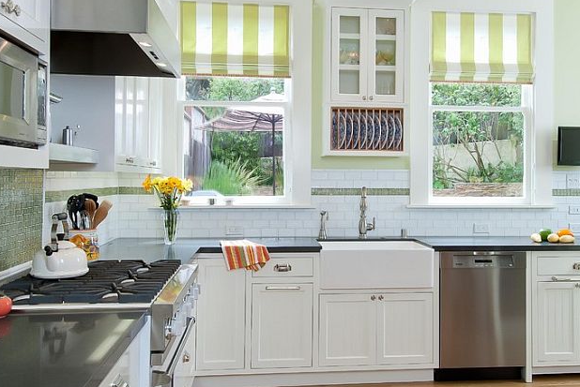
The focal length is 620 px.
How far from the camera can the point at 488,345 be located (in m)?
3.66

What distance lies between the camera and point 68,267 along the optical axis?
7.53 feet

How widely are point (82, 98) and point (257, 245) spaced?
4.46ft

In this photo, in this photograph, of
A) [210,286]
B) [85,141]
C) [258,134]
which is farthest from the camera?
[258,134]

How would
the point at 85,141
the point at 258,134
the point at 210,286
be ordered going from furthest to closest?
1. the point at 258,134
2. the point at 210,286
3. the point at 85,141

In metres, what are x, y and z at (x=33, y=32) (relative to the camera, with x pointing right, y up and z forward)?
(-0.70, 0.44, 1.74)

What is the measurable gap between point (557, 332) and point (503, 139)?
4.53ft

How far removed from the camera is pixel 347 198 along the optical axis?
13.8 ft

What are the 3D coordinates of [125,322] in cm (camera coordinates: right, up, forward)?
(-46, -36, 179)

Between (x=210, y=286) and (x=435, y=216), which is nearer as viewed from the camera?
(x=210, y=286)

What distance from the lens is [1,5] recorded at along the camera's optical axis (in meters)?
1.50

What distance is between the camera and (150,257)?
122 inches

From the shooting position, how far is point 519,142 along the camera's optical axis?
170 inches

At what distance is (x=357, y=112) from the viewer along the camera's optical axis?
13.5ft

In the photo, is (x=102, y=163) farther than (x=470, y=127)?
No

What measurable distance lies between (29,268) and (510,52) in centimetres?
330

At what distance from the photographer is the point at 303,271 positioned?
3617 millimetres

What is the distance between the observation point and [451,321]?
365cm

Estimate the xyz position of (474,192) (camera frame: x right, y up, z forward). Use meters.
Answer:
(1.30, 0.01, 4.32)

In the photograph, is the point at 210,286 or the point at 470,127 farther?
the point at 470,127

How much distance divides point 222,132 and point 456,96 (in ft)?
5.39

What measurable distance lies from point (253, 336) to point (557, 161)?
93.9 inches

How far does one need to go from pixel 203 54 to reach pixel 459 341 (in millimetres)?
2413
